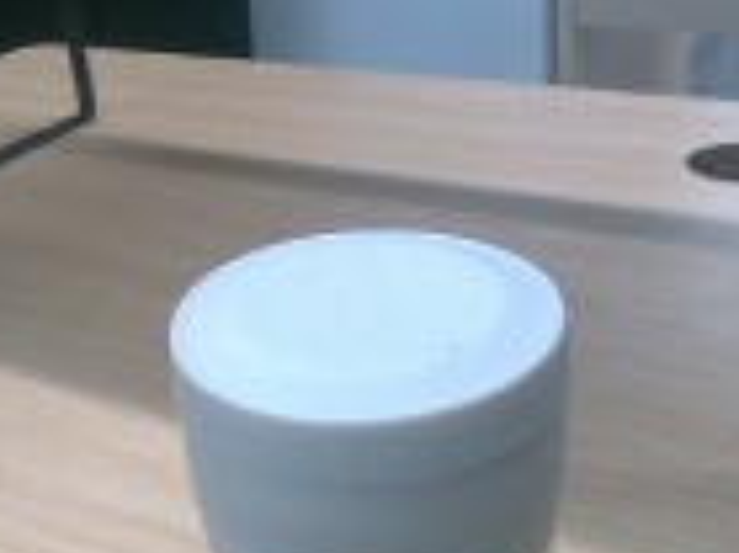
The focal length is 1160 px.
1. Guess how far the spot at pixel (13,210) is from the lens.
1: 69.0 cm
2: 116.4 cm
1
2. camera to the jar seen at (385,545) distance pls
1: 18.8 cm
2: 36.1 cm
3: 5.1 cm
4: 9.8 cm
1
3. What's the distance from my viewpoint to the spot at pixel (369,109)?
1: 191.8 cm
2: 82.8 cm
3: 54.4 cm
4: 126.0 cm
2
4. Say the depth of the spot at pixel (289,257).
1: 105.5 cm
2: 22.7 cm
3: 49.0 cm
2
5. So how far away from us is the spot at pixel (555,422) in this picture?
1: 13.4 cm
2: 20.1 cm
2
6. Taking depth into account, what's the distance between the jar seen at (385,545) and the spot at pixel (369,109)?
1: 23.1 cm
2: 39.0 cm
3: 66.0 cm
4: 111.6 cm
3
7. What's the camera depth reading for the spot at pixel (225,156)?
1: 199.8 cm
2: 122.8 cm
3: 75.5 cm
3
8. what is distance of the spot at pixel (518,130) to the camera
1: 76.1 cm
2: 140.7 cm
1
